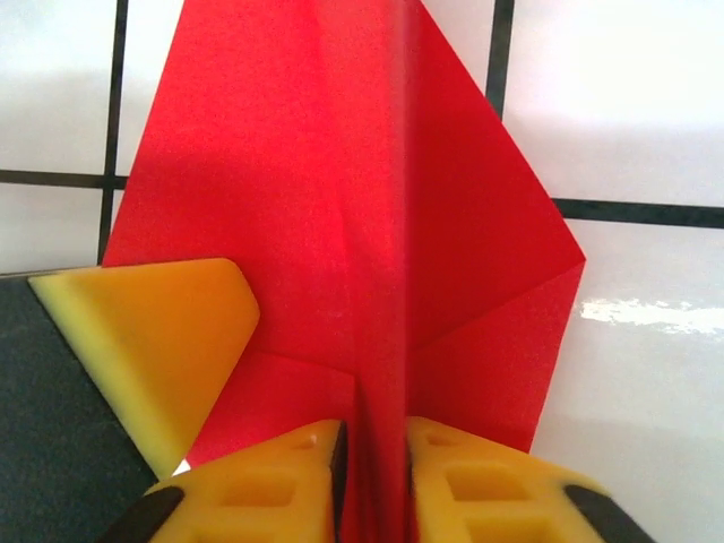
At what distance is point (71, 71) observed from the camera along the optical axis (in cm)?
12.5

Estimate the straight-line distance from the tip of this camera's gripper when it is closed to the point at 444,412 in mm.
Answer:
17

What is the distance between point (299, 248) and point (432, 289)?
3.2cm

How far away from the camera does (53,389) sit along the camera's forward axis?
6.1cm

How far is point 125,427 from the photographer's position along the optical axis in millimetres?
66

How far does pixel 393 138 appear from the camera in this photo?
94mm

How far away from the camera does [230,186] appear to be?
0.350 ft

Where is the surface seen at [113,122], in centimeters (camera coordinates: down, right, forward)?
(-4.2, -6.8, 12.1)

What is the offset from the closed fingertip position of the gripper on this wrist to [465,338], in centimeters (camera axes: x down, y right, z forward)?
(-2.1, 2.0, 0.1)

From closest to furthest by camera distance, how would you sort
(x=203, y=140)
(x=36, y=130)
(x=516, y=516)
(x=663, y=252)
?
(x=516, y=516) < (x=663, y=252) < (x=203, y=140) < (x=36, y=130)

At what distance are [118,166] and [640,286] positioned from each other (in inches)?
5.09

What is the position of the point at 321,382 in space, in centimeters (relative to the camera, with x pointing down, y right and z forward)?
(2.5, -0.9, 10.4)

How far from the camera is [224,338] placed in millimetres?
86

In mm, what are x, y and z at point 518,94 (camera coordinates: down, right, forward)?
(-37, 32, 91)

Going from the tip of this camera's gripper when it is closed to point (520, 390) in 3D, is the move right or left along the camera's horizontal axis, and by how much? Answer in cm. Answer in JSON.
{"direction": "right", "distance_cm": 3.1}

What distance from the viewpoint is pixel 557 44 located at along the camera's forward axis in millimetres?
89

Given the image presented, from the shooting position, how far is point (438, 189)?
0.094 metres

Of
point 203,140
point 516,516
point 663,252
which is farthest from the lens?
point 203,140

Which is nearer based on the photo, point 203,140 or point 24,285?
point 24,285

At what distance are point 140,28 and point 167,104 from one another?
29 millimetres

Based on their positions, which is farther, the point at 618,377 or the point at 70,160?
the point at 70,160

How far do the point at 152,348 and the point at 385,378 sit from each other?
0.043 m

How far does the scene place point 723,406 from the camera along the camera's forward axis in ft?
0.269

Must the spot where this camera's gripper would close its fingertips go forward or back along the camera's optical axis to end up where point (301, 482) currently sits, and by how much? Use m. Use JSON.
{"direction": "back", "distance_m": 0.027}

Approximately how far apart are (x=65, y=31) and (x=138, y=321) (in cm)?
10.7

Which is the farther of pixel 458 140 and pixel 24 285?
pixel 458 140
